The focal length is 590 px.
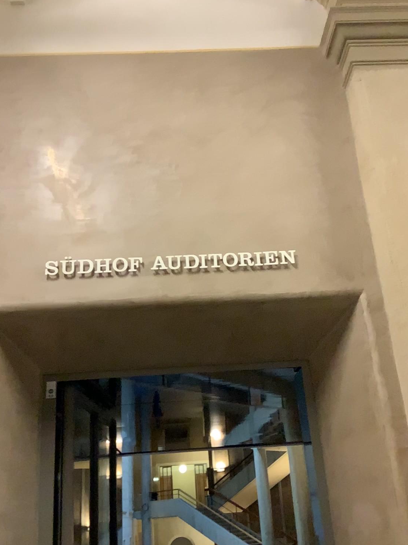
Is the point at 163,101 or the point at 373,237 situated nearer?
the point at 373,237

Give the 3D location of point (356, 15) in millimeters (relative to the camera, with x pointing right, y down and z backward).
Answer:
(825, -1381, -3207)

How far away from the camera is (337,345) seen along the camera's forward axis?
302cm

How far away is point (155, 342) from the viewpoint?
3.04 m

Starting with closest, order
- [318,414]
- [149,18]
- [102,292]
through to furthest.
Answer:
[102,292] → [318,414] → [149,18]

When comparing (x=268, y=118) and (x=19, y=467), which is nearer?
(x=19, y=467)

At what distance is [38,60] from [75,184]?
839 millimetres

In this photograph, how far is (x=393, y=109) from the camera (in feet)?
9.99

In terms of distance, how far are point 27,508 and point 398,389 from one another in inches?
73.3

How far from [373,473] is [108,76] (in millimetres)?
2459

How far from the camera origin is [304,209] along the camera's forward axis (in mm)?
3008

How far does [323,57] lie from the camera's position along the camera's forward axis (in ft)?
11.0

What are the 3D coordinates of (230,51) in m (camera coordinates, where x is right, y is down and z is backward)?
(0.15, -1.26, -3.39)

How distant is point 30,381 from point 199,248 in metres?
1.15

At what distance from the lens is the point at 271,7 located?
3519 millimetres

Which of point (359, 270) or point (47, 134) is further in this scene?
point (47, 134)

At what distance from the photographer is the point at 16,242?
287 cm

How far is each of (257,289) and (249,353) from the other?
1.68ft

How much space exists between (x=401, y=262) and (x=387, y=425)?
75 centimetres

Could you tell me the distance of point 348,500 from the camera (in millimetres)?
2817

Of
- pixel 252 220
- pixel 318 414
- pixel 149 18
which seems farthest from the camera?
pixel 149 18

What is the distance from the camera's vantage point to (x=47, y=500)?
302 centimetres

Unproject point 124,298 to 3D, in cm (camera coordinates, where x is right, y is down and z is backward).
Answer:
(-37, 12, -277)
